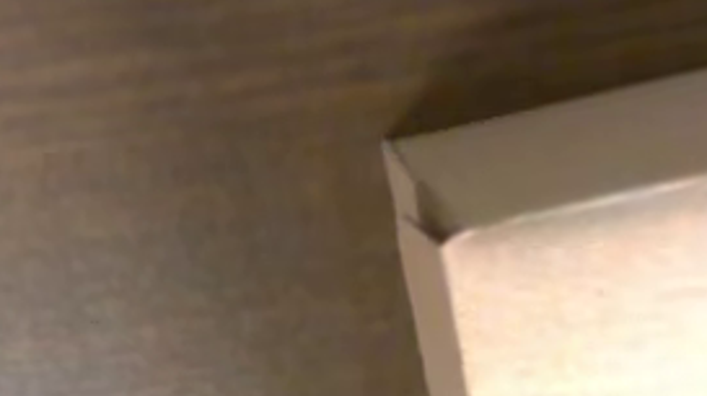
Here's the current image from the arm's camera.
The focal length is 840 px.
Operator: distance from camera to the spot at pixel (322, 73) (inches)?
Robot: 8.6 in.
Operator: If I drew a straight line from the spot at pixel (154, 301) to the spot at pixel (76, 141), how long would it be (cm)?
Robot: 4.8 cm.
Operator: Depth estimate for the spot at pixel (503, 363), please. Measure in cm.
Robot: 12.6 cm.
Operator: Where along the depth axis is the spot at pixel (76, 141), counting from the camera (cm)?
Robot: 21.9 cm.
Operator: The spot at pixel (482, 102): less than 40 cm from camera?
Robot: Yes.
